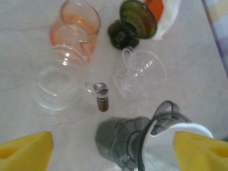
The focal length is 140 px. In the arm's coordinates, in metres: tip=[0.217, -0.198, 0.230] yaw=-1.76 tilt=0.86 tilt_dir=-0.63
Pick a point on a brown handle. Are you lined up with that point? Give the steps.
Brown handle: at (102, 104)
Where the gripper would land if lowered straight down: (64, 133)
Gap right in the image ≈ 0.050 m
Gap up in the image ≈ 0.049 m
Image right, in the arm's axes = (cos(yaw), sin(yaw)) = (cos(-1.76), sin(-1.76)) = (-0.188, -0.982)
Image up, in the arm's axes = (-sin(yaw), cos(yaw)) = (0.982, -0.188)
Move = gap right · image right + gap up · image up = 0.050 · (-0.188, -0.982) + 0.049 · (0.982, -0.188) = (0.039, -0.058) m
New position = tip + move = (0.217, -0.198) + (0.039, -0.058) = (0.256, -0.256) m
Distance to move = √(0.039² + (-0.058)²) = 0.070 m
Lined up (within 0.02 m)? 0.070 ≥ 0.02, so no
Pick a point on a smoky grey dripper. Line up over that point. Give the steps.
Smoky grey dripper: at (122, 143)
Where the gripper would land if lowered straight down: (64, 133)
Gap right in the image ≈ 0.075 m
Gap up in the image ≈ -0.014 m
Image right, in the arm's axes = (cos(yaw), sin(yaw)) = (cos(-1.76), sin(-1.76)) = (-0.188, -0.982)
Image up, in the arm's axes = (-sin(yaw), cos(yaw)) = (0.982, -0.188)
Move = gap right · image right + gap up · image up = 0.075 · (-0.188, -0.982) + (-0.014) · (0.982, -0.188) = (-0.028, -0.071) m
New position = tip + move = (0.217, -0.198) + (-0.028, -0.071) = (0.189, -0.269) m
Distance to move = √((-0.028)² + (-0.071)²) = 0.076 m
Lined up to begin with (within 0.02 m)? 0.076 ≥ 0.02, so no
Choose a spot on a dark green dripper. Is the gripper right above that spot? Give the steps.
Dark green dripper: at (137, 19)
Where the gripper would land if lowered straight down: (64, 133)
Gap right in the image ≈ 0.149 m
Gap up in the image ≈ 0.281 m
Image right, in the arm's axes = (cos(yaw), sin(yaw)) = (cos(-1.76), sin(-1.76)) = (-0.188, -0.982)
Image up, in the arm's axes = (-sin(yaw), cos(yaw)) = (0.982, -0.188)
Move = gap right · image right + gap up · image up = 0.149 · (-0.188, -0.982) + 0.281 · (0.982, -0.188) = (0.248, -0.199) m
New position = tip + move = (0.217, -0.198) + (0.248, -0.199) = (0.465, -0.397) m
Distance to move = √(0.248² + (-0.199)²) = 0.318 m
Lined up (within 0.02 m)? 0.318 ≥ 0.02, so no
